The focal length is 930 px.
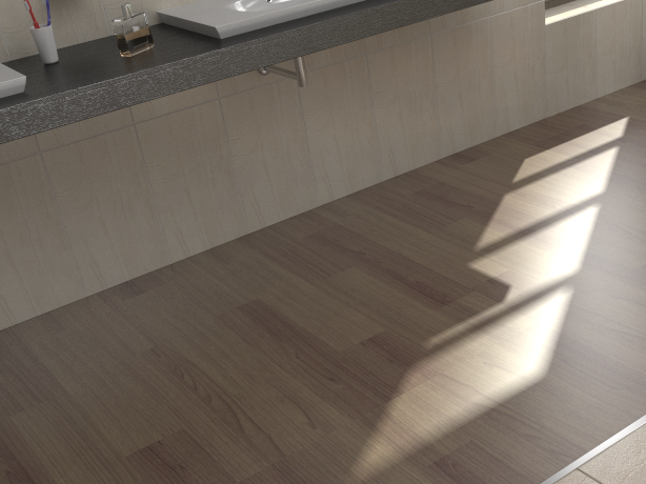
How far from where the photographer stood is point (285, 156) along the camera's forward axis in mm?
3388

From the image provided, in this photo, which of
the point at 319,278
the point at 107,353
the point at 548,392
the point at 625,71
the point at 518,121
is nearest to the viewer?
the point at 548,392

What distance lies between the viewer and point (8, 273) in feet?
9.74

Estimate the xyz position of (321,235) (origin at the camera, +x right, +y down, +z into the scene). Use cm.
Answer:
(0, -2, 330)

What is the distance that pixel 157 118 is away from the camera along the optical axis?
309cm

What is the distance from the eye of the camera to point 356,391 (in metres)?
2.40

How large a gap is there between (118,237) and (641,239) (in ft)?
5.56

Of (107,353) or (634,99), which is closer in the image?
(107,353)

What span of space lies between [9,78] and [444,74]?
1.78 metres

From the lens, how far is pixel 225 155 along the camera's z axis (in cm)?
326

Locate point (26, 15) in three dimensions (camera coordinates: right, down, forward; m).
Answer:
(-0.84, -0.64, 2.79)

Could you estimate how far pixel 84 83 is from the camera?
245 cm

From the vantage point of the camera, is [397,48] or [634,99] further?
[634,99]

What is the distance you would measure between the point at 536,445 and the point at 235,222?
5.21 feet

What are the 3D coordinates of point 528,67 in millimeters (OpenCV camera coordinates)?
(863, -730, 3910)

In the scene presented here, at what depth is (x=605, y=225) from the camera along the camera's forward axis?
3.04 meters

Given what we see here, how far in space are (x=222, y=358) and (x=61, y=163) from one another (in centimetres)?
82

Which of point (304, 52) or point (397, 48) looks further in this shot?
point (397, 48)

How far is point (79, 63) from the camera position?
2.65 m

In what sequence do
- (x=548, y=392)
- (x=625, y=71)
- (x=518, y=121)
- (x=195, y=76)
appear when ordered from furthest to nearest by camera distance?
(x=625, y=71)
(x=518, y=121)
(x=195, y=76)
(x=548, y=392)

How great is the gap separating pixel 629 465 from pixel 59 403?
1.50 meters

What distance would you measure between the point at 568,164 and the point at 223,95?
133cm

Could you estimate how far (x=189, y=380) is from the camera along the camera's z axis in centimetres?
257
